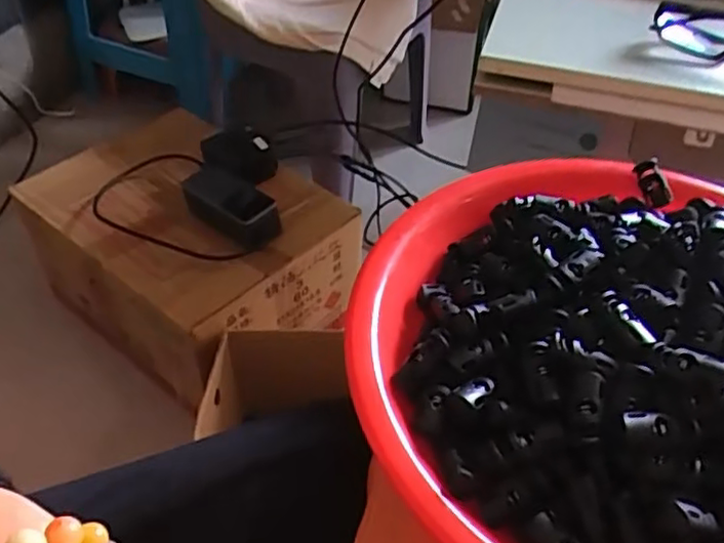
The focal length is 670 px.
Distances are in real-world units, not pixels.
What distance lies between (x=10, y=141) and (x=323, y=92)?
1.852 feet

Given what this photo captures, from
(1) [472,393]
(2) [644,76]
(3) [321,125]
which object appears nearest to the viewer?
(1) [472,393]

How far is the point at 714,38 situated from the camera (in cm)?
51.0

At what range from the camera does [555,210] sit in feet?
1.09

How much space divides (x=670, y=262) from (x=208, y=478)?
24.4 centimetres

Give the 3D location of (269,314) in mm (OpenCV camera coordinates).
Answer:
(-111, 51, 803)

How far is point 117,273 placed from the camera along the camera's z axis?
780mm

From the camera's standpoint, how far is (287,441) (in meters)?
0.36

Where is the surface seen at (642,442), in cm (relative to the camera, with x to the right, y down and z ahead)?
(10.0, 6.1, 24.1)

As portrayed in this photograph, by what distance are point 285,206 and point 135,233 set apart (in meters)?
0.19

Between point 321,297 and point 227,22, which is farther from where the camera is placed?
point 227,22

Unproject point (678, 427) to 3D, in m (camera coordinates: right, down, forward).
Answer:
(0.114, 0.056, 0.243)

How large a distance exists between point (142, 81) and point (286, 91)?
1.176 feet

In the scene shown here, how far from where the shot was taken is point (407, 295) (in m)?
0.33

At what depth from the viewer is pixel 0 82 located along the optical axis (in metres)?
1.21

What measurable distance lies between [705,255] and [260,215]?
0.58 meters

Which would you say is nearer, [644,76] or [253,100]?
[644,76]

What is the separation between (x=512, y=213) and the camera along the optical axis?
352 millimetres

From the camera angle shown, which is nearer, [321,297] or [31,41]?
[321,297]

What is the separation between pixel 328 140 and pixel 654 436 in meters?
0.81

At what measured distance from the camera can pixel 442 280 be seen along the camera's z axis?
336 millimetres

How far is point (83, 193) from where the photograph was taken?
0.91 meters

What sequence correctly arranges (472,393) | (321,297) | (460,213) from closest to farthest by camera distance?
(472,393) < (460,213) < (321,297)
